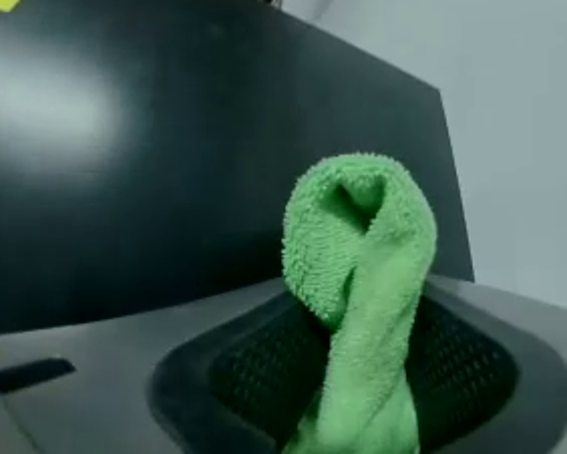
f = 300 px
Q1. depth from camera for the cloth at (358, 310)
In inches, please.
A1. 3.5 inches

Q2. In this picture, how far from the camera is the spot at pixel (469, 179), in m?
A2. 0.432 meters

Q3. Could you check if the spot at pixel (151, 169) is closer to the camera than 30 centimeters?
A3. Yes

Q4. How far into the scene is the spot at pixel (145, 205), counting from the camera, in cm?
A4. 12.3 centimeters

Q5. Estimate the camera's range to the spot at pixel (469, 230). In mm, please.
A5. 429 millimeters

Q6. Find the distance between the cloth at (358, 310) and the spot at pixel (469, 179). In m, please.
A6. 0.450 meters

